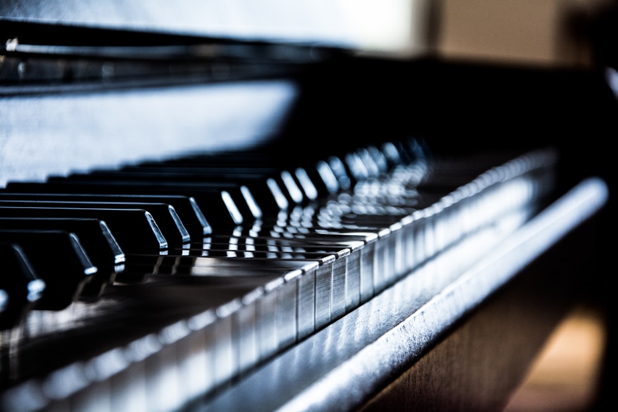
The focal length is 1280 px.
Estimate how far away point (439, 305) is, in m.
0.437
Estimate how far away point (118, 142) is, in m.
0.550
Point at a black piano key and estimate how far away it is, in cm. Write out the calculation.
Pixel: (203, 194)
Opposite edges: (8, 183), (247, 205)
Apparent size = √((247 − 8)² + (205 − 183)²) = 240 px
Actual size ≈ 8.5 cm
Depth = focal length × actual size / apparent size = 1280 × 8.5 / 240 = 45.3 cm
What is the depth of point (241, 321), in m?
0.335
